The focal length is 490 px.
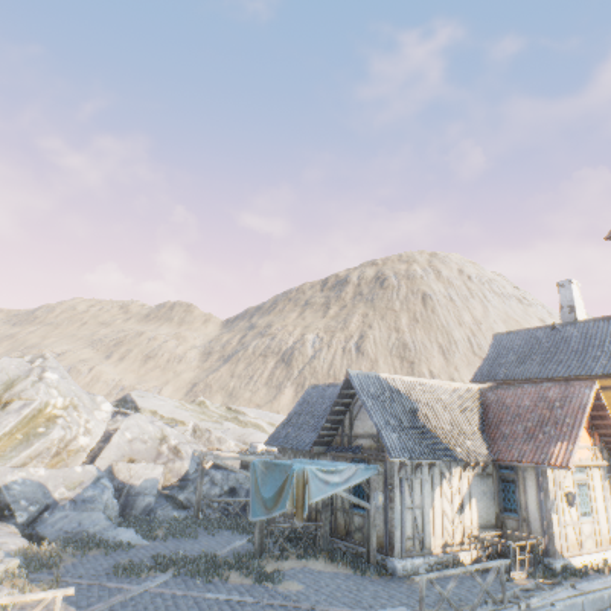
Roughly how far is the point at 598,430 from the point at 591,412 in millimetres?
890

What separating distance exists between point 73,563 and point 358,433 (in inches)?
405

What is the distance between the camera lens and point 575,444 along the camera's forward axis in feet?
57.3

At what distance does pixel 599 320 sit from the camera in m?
24.1

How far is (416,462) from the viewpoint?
18038 millimetres

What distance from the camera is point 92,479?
913 inches

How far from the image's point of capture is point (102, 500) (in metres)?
22.2

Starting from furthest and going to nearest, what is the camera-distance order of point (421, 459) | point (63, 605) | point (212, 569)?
1. point (421, 459)
2. point (212, 569)
3. point (63, 605)

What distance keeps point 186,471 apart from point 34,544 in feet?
32.0

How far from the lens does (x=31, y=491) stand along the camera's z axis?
21512mm

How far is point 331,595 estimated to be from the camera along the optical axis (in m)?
14.5

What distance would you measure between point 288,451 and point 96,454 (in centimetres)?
983

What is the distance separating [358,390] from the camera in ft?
62.3

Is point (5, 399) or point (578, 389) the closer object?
point (578, 389)

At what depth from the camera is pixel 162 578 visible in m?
15.5

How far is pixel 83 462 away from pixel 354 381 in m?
15.2

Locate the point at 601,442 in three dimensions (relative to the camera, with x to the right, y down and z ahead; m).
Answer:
(11.96, 5.40, 19.93)

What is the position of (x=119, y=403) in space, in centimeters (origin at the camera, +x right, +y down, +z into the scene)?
(-1476, 752, 4125)

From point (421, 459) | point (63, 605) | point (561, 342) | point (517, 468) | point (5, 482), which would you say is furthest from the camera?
point (561, 342)

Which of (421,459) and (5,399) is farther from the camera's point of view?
(5,399)

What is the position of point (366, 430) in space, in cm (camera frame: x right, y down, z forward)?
(242, 469, 1948)

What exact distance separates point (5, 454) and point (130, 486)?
19.1 ft

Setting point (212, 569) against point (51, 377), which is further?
point (51, 377)
